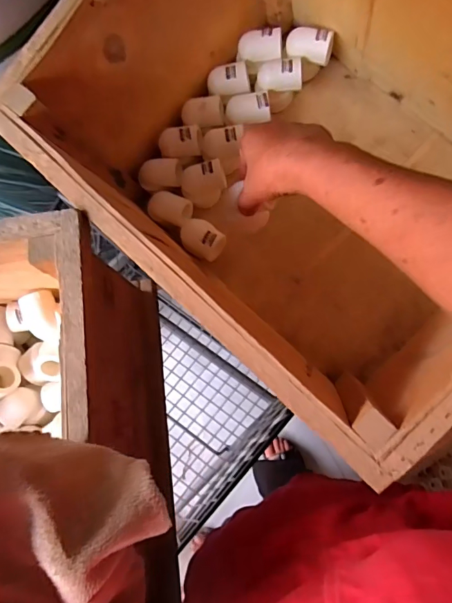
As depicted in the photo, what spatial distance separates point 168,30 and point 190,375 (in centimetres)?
39.9

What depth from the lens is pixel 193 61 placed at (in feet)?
1.699

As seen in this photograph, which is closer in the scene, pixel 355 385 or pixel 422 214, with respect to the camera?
pixel 422 214

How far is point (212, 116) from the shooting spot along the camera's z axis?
538 millimetres

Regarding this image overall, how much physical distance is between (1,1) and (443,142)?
0.488 m

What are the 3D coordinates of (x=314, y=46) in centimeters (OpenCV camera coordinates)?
(10.3, -29.5, 50.7)

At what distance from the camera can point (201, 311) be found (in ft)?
1.020

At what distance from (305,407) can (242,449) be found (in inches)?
10.83

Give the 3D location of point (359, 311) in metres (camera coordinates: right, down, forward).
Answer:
(0.160, 0.012, 0.523)

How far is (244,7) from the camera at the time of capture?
508 mm

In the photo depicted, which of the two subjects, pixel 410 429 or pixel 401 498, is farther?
pixel 401 498

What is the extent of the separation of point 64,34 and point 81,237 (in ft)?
0.576

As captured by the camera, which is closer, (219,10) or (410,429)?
(410,429)

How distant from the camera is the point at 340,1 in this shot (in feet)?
1.534

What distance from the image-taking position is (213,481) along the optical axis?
536 mm

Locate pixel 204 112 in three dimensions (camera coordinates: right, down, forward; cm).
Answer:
(-2.6, -23.1, 53.4)

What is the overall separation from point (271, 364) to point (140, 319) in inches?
10.04

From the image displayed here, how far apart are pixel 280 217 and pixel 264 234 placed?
2.9 centimetres

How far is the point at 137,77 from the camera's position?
0.459 meters

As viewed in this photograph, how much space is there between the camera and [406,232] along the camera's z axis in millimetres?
251

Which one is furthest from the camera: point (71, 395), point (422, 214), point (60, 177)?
point (60, 177)

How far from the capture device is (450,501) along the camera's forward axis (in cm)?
34.6

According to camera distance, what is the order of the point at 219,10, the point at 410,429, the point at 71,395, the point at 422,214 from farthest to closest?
1. the point at 219,10
2. the point at 71,395
3. the point at 410,429
4. the point at 422,214
